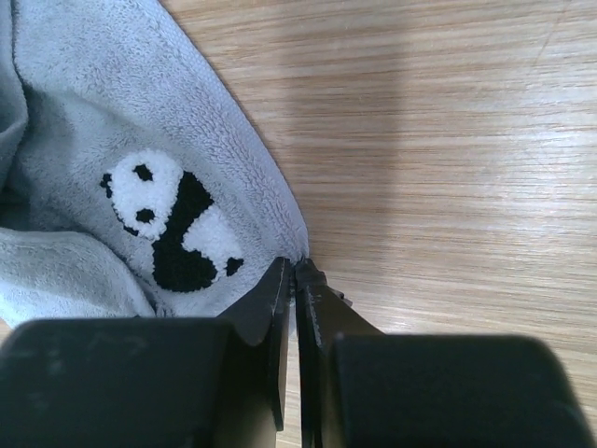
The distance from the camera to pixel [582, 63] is 0.094 meters.
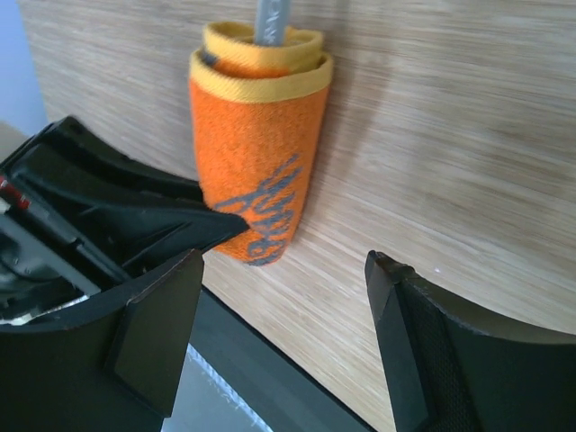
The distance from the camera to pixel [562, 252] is 0.139 meters.
